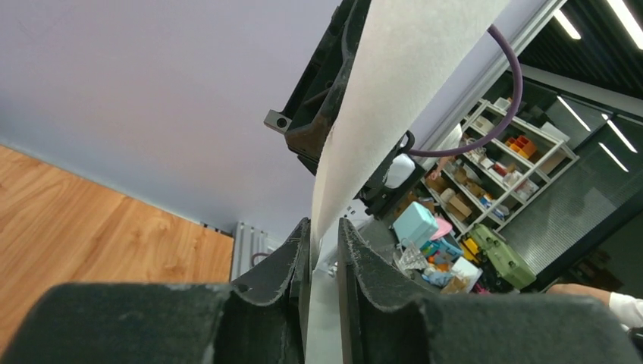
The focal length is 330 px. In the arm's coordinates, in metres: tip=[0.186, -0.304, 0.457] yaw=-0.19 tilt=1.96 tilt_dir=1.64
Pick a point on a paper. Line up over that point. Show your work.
Paper: pixel (421, 34)
Where the gripper would land: below the image
Error right in the image ≈ -0.016 m
Error up in the image ≈ -0.016 m (measured in the arm's xy plane; from this camera angle, the point appears above the landing spot)
Image right, in the arm's axes = (cos(yaw), sin(yaw)) = (cos(-0.19), sin(-0.19)) = (0.982, -0.189)
Image up, in the arm's axes = (-sin(yaw), cos(yaw)) = (0.189, 0.982)
Move = error right × image right + error up × image up = -0.016 × (0.982, -0.189) + (-0.016) × (0.189, 0.982) = (-0.019, -0.013) m
Goal = tip + move = (0.186, -0.304) + (-0.019, -0.013) = (0.167, -0.317) m
Distance to move = √((-0.019)² + (-0.013)²) = 0.023 m
Lined up to begin with (within 0.02 m)? 0.023 ≥ 0.02, so no
